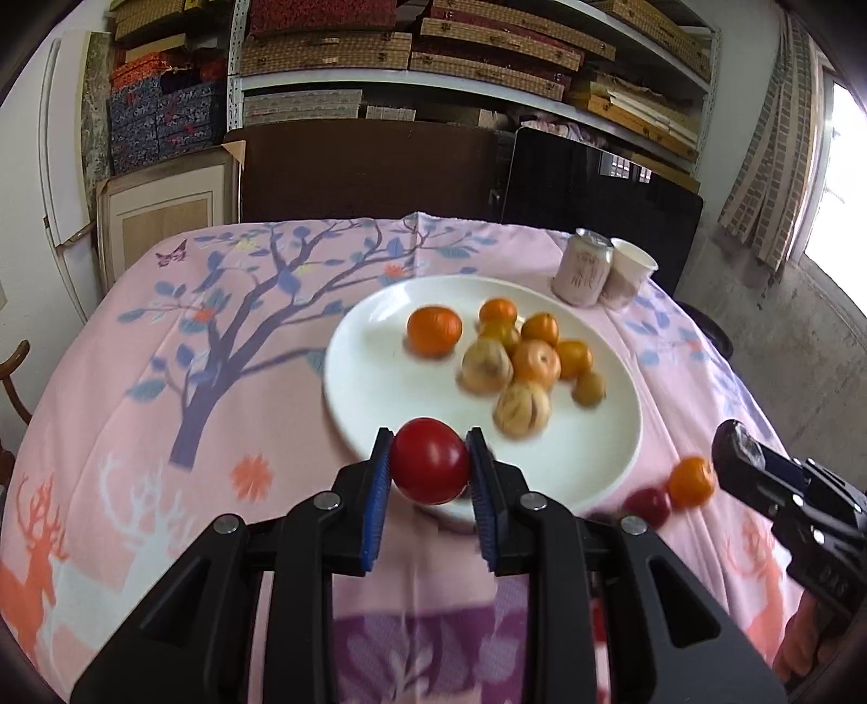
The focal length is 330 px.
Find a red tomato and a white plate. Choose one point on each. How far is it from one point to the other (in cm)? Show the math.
Red tomato: pixel (431, 461), depth ~ 10.7 cm
White plate: pixel (380, 390), depth ~ 25.3 cm
Offset in the image plane ~ 3.9 cm
Depth offset = 25.3 - 10.7 = 14.6 cm
Straight-line distance = sqrt(offset in the image plane**2 + depth offset**2) = sqrt(3.9**2 + 14.6**2) = 15.1 cm
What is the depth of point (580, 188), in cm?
96.6
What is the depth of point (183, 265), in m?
0.364
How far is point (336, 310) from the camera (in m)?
0.323
